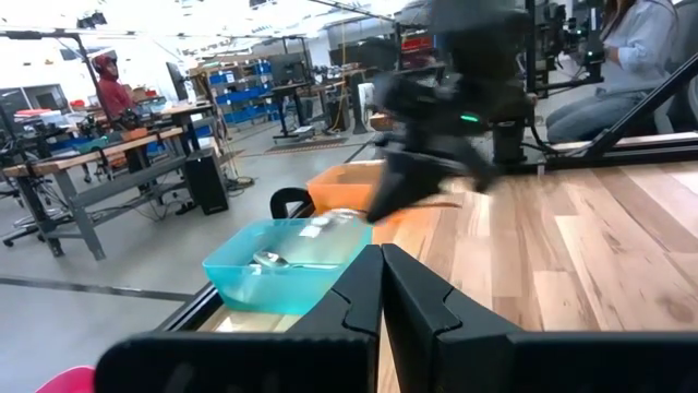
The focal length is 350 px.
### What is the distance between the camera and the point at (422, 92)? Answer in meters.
0.314 m

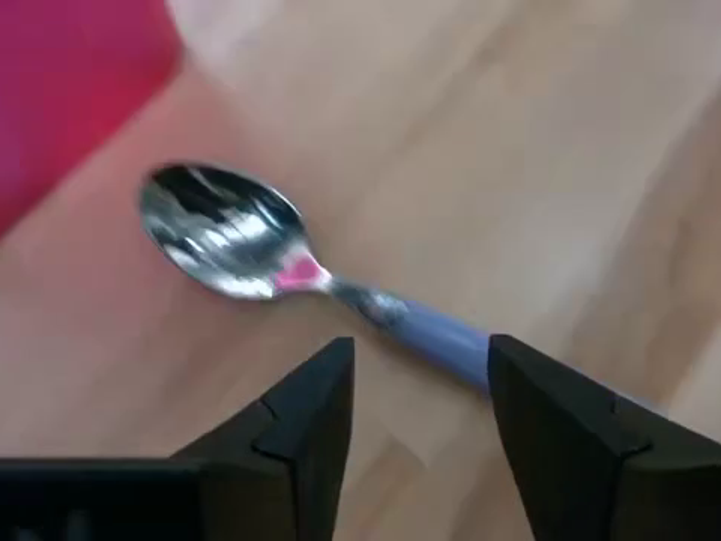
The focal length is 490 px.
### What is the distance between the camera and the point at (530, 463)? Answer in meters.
0.083 m

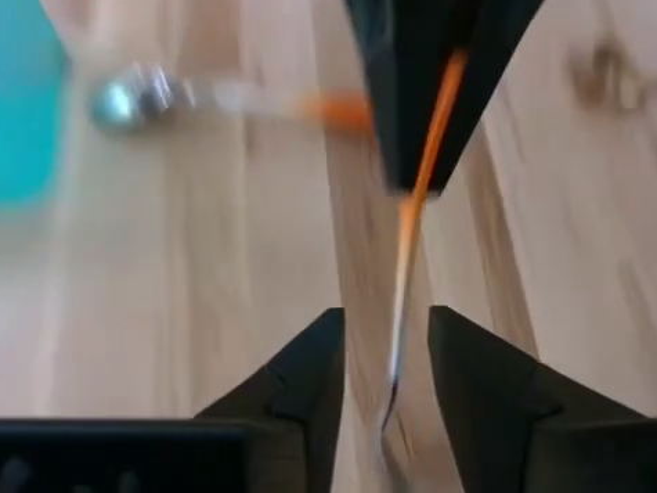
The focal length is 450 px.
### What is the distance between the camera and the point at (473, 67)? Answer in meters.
0.100 m

